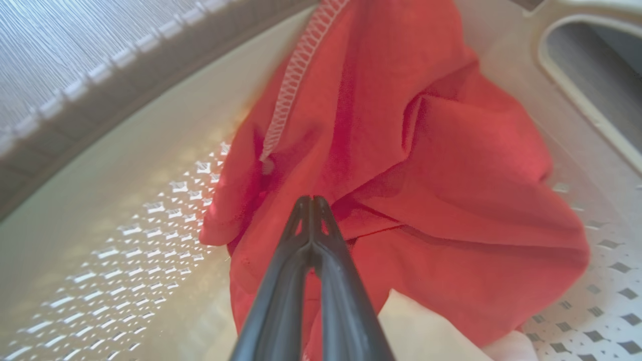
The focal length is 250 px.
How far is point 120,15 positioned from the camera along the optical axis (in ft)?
0.833

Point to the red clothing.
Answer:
[426, 175]

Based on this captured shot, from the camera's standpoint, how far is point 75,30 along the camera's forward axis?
0.798 ft

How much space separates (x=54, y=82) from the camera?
229 millimetres

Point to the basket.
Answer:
[125, 210]
